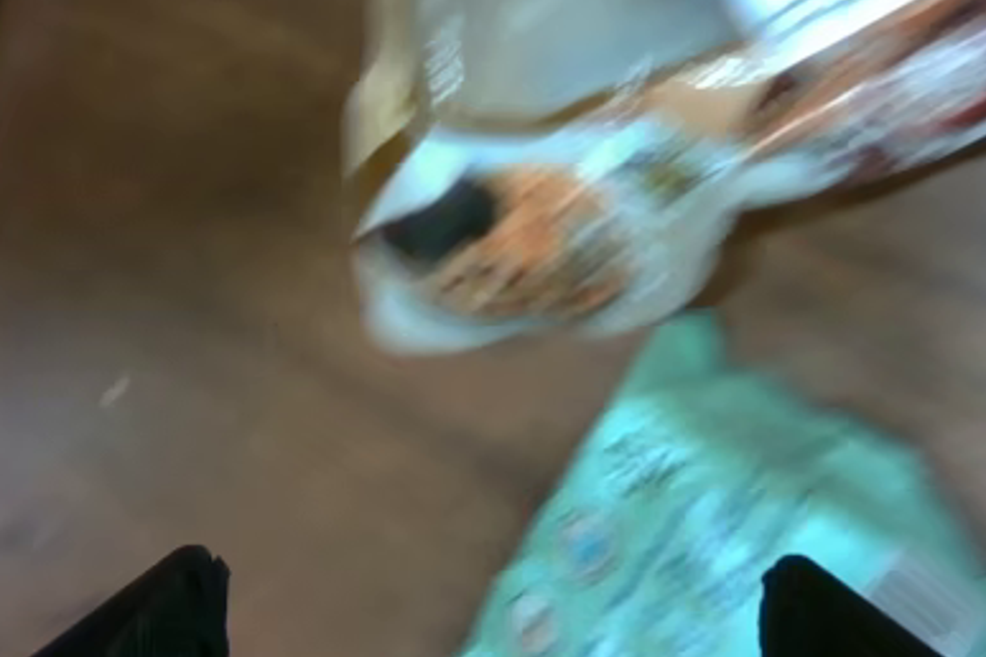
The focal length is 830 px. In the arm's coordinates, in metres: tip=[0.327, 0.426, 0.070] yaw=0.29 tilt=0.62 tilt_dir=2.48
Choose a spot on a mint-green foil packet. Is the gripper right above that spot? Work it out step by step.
Mint-green foil packet: pixel (722, 477)
Where the gripper would land: (630, 513)
Error right in the image ≈ 0.016 m
Error up in the image ≈ 0.007 m
Image right, in the arm's axes = (cos(yaw), sin(yaw)) = (cos(0.29), sin(0.29)) = (0.958, 0.286)
Image up, in the arm's axes = (-sin(yaw), cos(yaw)) = (-0.286, 0.958)
Move = error right × image right + error up × image up = 0.016 × (0.958, 0.286) + 0.007 × (-0.286, 0.958) = (0.013, 0.011) m
New position = tip + move = (0.327, 0.426) + (0.013, 0.011) = (0.340, 0.437) m
Distance to move = √(0.013² + 0.011²) = 0.017 m
Lined up (within 0.02 m)? 0.017 < 0.02, so yes
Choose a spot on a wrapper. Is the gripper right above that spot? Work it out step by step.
Wrapper: pixel (712, 26)
Where the gripper would land: (630, 513)
Error right in the image ≈ 0.017 m
Error up in the image ≈ 0.078 m
Image right, in the arm's axes = (cos(yaw), sin(yaw)) = (cos(0.29), sin(0.29)) = (0.958, 0.286)
Image up, in the arm's axes = (-sin(yaw), cos(yaw)) = (-0.286, 0.958)
Move = error right × image right + error up × image up = 0.017 × (0.958, 0.286) + 0.078 × (-0.286, 0.958) = (-0.006, 0.080) m
New position = tip + move = (0.327, 0.426) + (-0.006, 0.080) = (0.321, 0.506) m
Distance to move = √((-0.006)² + 0.080²) = 0.080 m
Lined up (within 0.02 m)? 0.080 ≥ 0.02, so no
